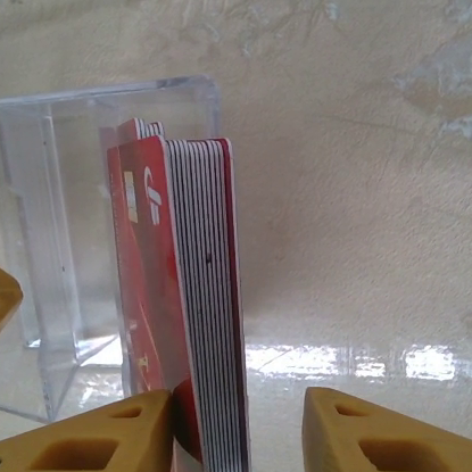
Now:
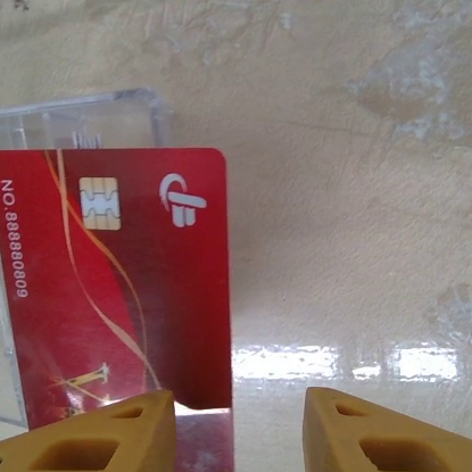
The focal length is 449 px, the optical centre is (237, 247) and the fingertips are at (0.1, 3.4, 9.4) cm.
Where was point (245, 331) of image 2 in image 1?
[274, 330]
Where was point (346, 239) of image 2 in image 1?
[384, 239]
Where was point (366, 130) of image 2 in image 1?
[411, 127]
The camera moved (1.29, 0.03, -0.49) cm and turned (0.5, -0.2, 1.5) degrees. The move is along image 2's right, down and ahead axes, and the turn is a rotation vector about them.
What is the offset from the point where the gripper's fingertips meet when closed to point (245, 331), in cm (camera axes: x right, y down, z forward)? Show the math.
Match in image 1: (274, 330)
Lens distortion: small
With the camera's turn undone = (274, 330) rotated by (-0.5, 0.2, -1.5) degrees = (278, 333)
Disparity in x = 278 − 245 = 33 px
Pixels from centre = 278 − 237 = 41 px
Depth = (focal length × move right − pixels from centre × move ahead) ÷ disparity = (449 × 1.29 − 41 × (-0.49)) ÷ 33 = (579.21 − (-20.09)) ÷ 33 = 599.3 ÷ 33 = 18.2 cm
Right of the camera = (x − centre x) × depth ÷ focal length = (245 − 237) × 18.2 ÷ 449 = 0.3 cm
Down from the camera = (y − centre y) × depth ÷ focal length = (331 − 247) × 18.2 ÷ 449 = 3.4 cm
From the fingertips = (right, down, depth) − fingertips = (0.3, 3.4, 18.2) − (0.1, 3.4, 9.4) = (0.2, 0.0, 8.8) cm
Is that point where the fingertips would close? no
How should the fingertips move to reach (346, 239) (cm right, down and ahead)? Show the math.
Match in image 1: (384, 239)
Lens distortion: small
With the camera's turn undone = (384, 239) rotated by (-0.5, 0.2, -1.5) degrees = (386, 239)
Disparity in x = 386 − 346 = 40 px
Pixels from centre = 386 − 237 = 149 px
Depth = (focal length × move right − pixels from centre × move ahead) ÷ disparity = (449 × 1.29 − 149 × (-0.49)) ÷ 40 = (579.21 − (-73.01)) ÷ 40 = 652.22 ÷ 40 = 16.3 cm
Right of the camera = (x − centre x) × depth ÷ focal length = (346 − 237) × 16.3 ÷ 449 = 4.0 cm
Down from the camera = (y − centre y) × depth ÷ focal length = (239 − 247) × 16.3 ÷ 449 = -0.3 cm
From the fingertips = (right, down, depth) − fingertips = (4.0, -0.3, 16.3) − (0.1, 3.4, 9.4) = (3.9, -3.7, 6.9) cm
Is that point where the fingertips would close? no
